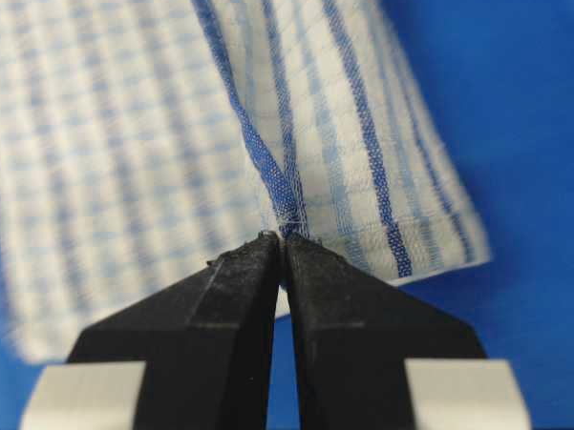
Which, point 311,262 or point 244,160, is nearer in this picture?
point 311,262

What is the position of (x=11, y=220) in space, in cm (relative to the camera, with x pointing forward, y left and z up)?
(23.3, 10.3, -0.2)

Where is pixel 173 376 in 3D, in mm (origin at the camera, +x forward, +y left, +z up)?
(77, 14, -20)

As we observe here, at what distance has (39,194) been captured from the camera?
0.235m

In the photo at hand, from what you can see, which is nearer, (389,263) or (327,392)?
(327,392)

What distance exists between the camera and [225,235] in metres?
0.224

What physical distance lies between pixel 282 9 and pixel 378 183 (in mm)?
84

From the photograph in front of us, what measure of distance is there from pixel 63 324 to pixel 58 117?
0.268 feet

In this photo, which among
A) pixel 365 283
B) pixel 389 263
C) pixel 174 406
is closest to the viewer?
pixel 174 406

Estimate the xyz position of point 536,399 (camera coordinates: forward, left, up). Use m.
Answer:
(0.208, -0.084, -0.062)

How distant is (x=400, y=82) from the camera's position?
0.240 meters

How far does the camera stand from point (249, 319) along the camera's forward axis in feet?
0.321

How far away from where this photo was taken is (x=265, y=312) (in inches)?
4.88

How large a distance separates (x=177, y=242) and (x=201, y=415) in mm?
152

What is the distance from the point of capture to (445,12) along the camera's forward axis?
251 mm

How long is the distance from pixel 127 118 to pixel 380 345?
0.185 meters

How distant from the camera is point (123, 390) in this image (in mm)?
76

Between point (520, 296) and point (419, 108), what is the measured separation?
79mm

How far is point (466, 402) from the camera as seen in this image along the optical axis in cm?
7.5

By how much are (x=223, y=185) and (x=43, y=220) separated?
0.226 ft

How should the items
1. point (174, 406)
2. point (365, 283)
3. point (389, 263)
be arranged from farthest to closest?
1. point (389, 263)
2. point (365, 283)
3. point (174, 406)

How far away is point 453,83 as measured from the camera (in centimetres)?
24.1

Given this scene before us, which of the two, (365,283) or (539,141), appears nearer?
(365,283)
